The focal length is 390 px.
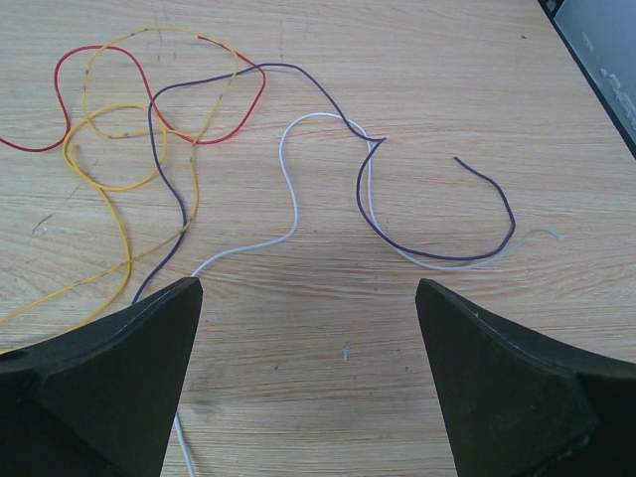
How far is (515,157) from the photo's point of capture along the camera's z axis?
0.287 metres

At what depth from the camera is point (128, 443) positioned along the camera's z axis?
92mm

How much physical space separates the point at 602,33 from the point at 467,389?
486 mm

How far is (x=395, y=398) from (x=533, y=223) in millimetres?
152

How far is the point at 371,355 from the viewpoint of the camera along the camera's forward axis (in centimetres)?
20.5

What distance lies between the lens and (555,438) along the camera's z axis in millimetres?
66

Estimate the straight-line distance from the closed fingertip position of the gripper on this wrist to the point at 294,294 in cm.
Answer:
7.2

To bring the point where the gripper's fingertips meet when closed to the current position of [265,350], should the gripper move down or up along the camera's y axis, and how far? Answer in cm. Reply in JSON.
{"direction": "down", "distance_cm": 3.9}

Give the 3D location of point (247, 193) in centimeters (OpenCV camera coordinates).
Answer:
(-4.7, -3.1, 25.3)

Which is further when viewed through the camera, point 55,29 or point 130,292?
point 55,29

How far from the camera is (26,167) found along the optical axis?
25.3 centimetres

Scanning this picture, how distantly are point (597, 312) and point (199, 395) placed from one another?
0.745 ft

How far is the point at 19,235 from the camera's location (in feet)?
0.745

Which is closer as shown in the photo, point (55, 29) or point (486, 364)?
point (486, 364)

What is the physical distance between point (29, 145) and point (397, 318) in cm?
26.7

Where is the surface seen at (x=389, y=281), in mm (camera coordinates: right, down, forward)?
(40, 24, 227)

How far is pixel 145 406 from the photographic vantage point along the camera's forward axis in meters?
0.101

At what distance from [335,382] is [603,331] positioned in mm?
157

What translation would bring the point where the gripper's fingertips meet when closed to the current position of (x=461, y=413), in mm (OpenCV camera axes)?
(45, 30, -42)

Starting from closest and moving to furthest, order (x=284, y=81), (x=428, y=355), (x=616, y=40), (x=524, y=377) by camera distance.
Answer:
1. (x=524, y=377)
2. (x=428, y=355)
3. (x=284, y=81)
4. (x=616, y=40)

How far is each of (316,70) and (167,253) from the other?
0.650ft

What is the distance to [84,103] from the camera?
11.24 inches

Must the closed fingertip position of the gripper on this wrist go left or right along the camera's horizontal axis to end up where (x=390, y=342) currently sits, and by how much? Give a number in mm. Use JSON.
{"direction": "right", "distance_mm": 43}

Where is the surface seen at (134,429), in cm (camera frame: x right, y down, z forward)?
(-4.6, 4.7, 9.5)

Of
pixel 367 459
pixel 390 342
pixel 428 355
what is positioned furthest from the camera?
pixel 390 342

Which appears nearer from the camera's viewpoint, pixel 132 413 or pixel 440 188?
pixel 132 413

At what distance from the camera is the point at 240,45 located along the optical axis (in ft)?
1.098
